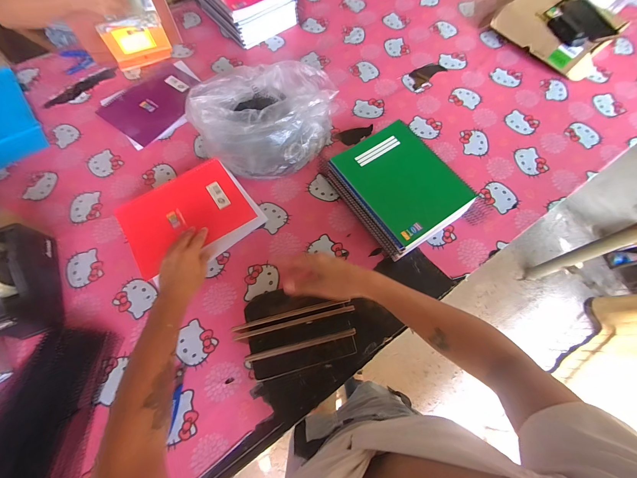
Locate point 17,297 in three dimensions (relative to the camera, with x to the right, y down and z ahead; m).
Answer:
(-0.563, 0.110, 0.539)

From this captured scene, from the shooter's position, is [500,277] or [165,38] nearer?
[165,38]

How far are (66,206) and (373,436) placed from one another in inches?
31.98

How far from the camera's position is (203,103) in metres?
0.589

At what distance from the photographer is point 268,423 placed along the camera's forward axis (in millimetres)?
518

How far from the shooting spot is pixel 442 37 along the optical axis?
2.983ft

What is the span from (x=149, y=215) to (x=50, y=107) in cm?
54.2

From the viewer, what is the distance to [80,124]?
0.781m

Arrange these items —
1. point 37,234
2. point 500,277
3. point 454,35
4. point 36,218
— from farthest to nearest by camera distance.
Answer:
point 500,277, point 454,35, point 36,218, point 37,234

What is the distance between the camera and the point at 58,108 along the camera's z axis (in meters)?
0.808

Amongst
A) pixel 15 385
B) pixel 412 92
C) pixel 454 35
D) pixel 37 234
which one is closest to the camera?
pixel 15 385

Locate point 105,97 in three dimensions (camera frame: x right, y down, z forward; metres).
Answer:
(-0.609, -0.405, 0.825)

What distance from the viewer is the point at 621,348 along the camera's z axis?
3.950 ft

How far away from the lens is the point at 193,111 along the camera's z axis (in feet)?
1.978

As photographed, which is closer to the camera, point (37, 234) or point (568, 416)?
point (568, 416)

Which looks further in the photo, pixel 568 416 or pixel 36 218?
pixel 36 218

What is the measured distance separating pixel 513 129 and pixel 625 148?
0.282 metres

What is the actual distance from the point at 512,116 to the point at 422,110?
0.796ft

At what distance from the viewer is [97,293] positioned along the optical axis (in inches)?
23.96

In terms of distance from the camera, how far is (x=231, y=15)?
0.806 metres

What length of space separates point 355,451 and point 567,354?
162.9cm

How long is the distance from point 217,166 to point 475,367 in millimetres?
632

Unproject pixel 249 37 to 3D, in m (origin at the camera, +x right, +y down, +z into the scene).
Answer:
(-0.209, -0.607, 0.869)
